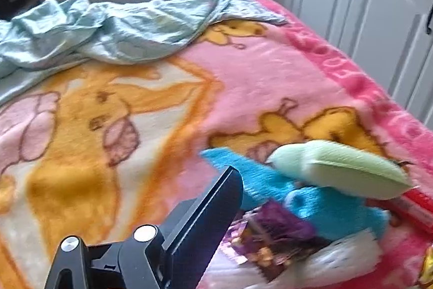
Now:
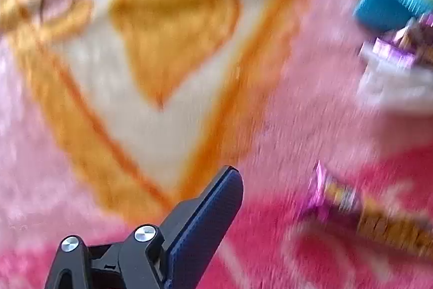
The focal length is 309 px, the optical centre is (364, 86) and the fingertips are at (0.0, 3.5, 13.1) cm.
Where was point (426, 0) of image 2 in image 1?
[277, 173]
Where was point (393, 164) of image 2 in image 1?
out of view
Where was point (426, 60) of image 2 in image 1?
[253, 261]
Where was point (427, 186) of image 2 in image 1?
out of view
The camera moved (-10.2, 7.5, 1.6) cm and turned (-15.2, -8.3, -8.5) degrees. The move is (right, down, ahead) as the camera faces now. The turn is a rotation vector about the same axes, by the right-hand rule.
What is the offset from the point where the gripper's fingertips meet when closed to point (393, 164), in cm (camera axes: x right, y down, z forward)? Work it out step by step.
Match in image 1: out of view, so can't triangulate
Depth ≈ 19.3 cm
Right of the camera ≈ 1.9 cm
Down from the camera ≈ 5.0 cm
Offset = (right, down, depth) - fingertips = (1.9, 5.0, 19.3) - (0.0, 3.5, 13.1) = (1.9, 1.5, 6.2) cm
Between the fingers? no
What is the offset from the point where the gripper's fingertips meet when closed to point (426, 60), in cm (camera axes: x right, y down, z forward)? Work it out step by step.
Match in image 1: (253, 261)
Lens distortion: too large to triangulate
Depth ≈ 19.6 cm
Right of the camera = (x - centre x) · depth / focal length = (426 - 364) · 19.6 / 309 = 3.9 cm
Down from the camera = (y - centre y) · depth / focal length = (60 - 86) · 19.6 / 309 = -1.6 cm
Offset = (right, down, depth) - fingertips = (3.9, -1.6, 19.6) - (0.0, 3.5, 13.1) = (3.9, -5.1, 6.5) cm
Between the fingers? no
